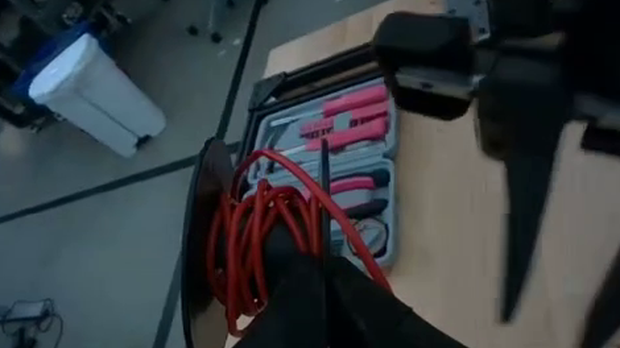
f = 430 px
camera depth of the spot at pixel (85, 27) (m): 2.91
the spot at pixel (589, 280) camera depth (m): 0.33
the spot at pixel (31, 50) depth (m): 3.14
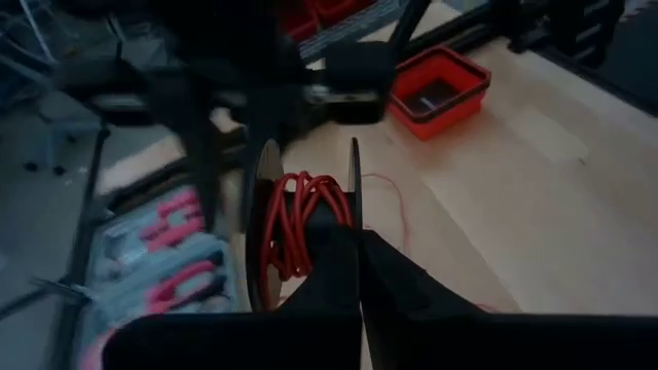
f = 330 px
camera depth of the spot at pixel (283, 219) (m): 0.12
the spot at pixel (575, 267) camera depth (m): 0.30
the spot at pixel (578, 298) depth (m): 0.28
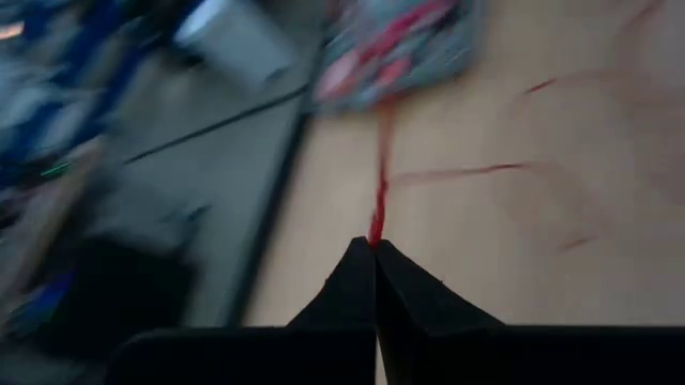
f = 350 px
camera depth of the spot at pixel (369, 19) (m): 0.45
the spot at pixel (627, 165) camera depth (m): 0.22
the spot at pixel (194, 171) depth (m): 2.76
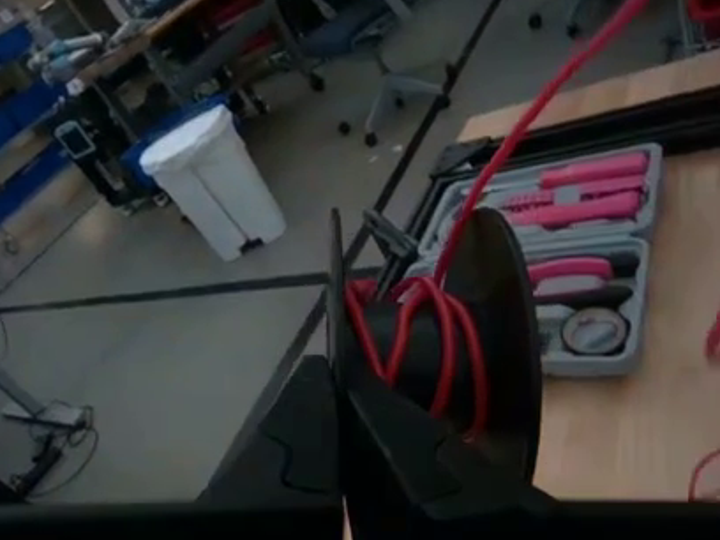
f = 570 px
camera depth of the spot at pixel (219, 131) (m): 2.34
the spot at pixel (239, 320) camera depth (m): 2.26
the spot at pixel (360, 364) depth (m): 0.10
